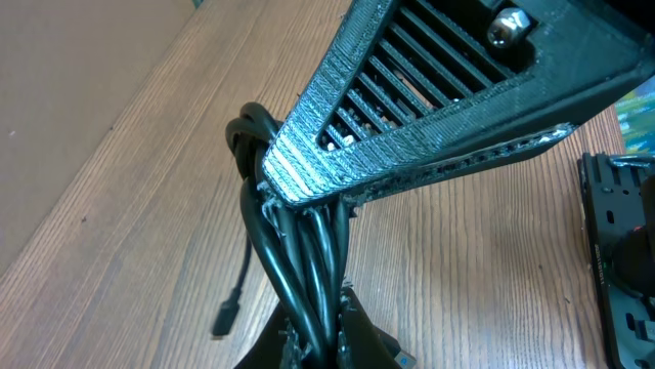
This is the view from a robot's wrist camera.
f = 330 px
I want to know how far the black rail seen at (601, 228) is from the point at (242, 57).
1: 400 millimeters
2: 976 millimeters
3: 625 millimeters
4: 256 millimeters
3
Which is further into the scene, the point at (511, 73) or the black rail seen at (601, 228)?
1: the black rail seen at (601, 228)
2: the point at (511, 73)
1
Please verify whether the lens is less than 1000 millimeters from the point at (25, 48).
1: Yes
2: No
1
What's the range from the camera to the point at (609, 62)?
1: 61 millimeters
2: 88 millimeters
1
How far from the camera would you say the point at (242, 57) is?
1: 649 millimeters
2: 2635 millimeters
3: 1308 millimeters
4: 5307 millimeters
1
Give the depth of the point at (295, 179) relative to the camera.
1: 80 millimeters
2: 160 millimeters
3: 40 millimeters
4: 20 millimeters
1
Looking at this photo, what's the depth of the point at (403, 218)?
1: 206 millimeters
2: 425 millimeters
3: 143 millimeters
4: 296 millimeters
2
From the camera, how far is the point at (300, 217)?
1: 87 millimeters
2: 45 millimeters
1
